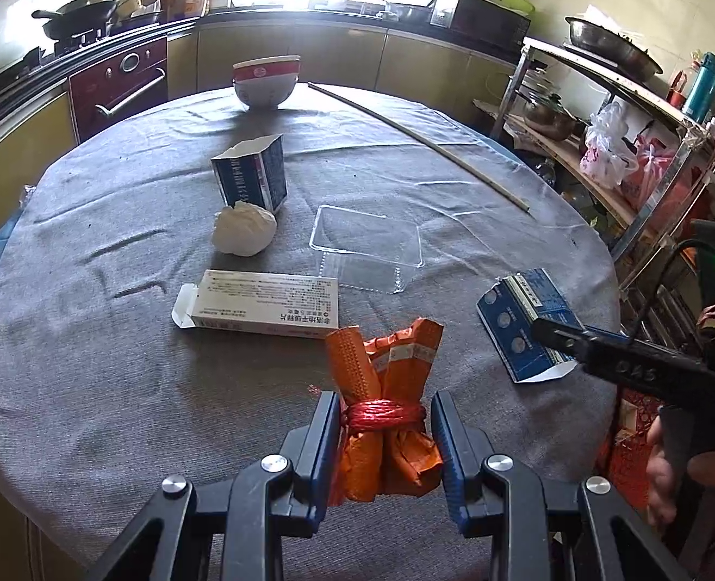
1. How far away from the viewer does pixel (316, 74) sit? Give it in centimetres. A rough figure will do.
130 cm
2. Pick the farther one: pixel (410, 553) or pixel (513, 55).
Pixel (513, 55)
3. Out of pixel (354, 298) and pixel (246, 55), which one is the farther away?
Pixel (246, 55)
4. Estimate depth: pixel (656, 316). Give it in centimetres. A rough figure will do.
51 cm
